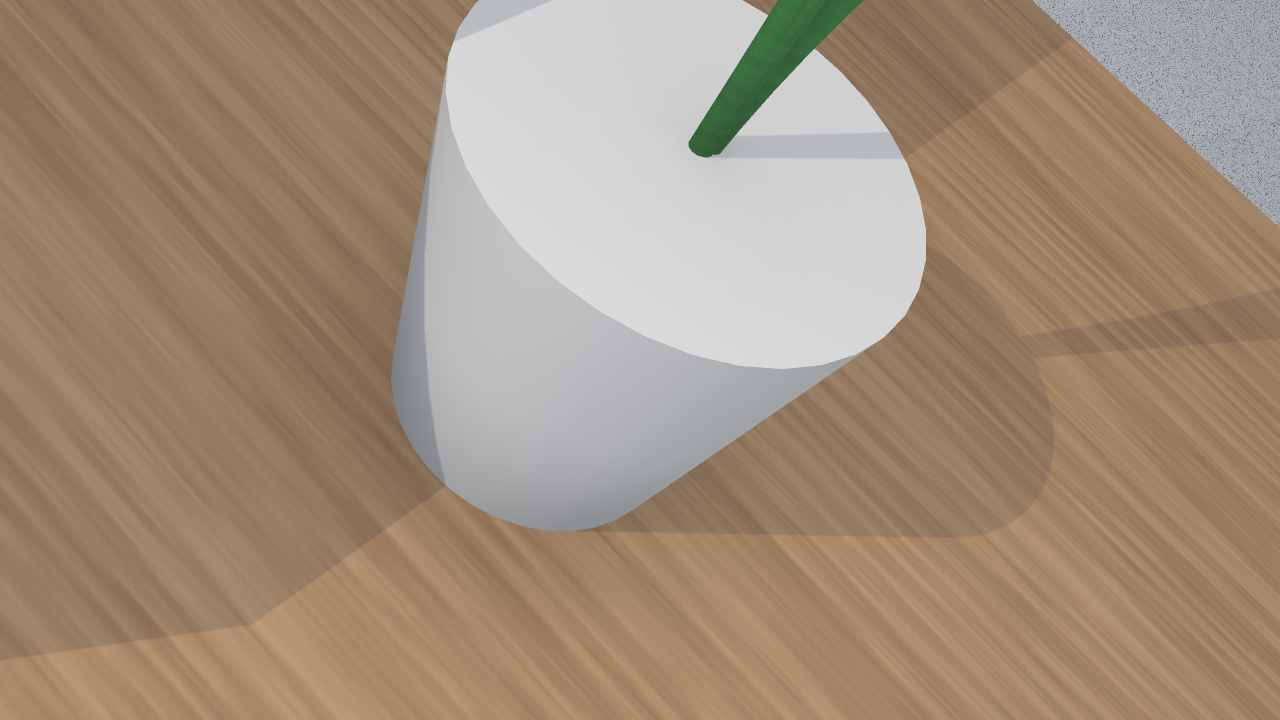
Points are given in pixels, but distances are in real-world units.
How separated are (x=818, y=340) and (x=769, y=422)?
0.095 meters

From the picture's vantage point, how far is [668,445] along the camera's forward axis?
0.236 metres

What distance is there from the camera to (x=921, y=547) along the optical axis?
30.9 cm

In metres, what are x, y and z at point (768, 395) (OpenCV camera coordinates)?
(0.020, 0.006, 0.223)

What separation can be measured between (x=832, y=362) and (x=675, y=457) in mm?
38

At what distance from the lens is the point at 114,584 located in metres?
0.232

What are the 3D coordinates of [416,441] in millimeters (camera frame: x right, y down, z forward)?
(-42, 15, 267)

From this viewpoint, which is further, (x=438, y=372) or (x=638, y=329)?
(x=438, y=372)

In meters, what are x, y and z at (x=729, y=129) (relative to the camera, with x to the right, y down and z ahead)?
(0.014, -0.037, 0.227)

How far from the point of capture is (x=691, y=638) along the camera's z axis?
27.2 cm

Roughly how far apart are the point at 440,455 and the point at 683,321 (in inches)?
2.86

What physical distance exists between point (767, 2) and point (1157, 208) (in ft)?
0.434

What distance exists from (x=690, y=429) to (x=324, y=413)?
0.076 meters

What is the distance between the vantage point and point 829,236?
9.16 inches

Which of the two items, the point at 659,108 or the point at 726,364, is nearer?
the point at 726,364

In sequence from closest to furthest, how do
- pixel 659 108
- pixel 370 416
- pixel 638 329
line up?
pixel 638 329, pixel 659 108, pixel 370 416

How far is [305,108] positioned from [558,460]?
0.112 m

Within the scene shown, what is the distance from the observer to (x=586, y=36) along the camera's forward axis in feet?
0.774

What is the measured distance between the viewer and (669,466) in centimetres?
24.8

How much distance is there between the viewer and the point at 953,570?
0.309 m

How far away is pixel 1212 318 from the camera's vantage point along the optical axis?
40.3 centimetres

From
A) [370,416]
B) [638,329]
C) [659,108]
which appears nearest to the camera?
[638,329]
